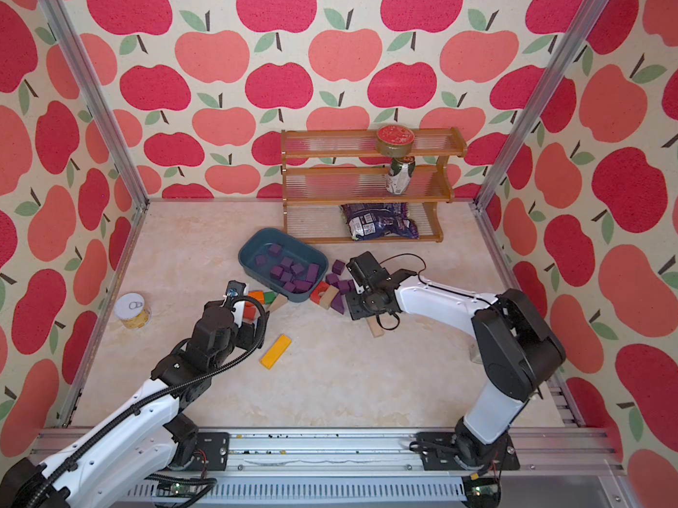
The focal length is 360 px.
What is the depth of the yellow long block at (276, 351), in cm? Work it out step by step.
True size ~ 9.5 cm
Edges: (262, 365), (290, 337)
Size in pixels = sqrt((290 - 262)**2 + (365 - 337)**2) = 40 px
Distance from the camera = focal length * true size / size in pixels = 360 * 9.5 / 40 = 85.5 cm
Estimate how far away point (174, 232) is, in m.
1.153
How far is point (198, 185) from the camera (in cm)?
123.1
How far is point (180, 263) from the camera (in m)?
1.070
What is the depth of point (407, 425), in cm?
79.4
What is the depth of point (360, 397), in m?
0.834
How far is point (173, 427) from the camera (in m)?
0.657
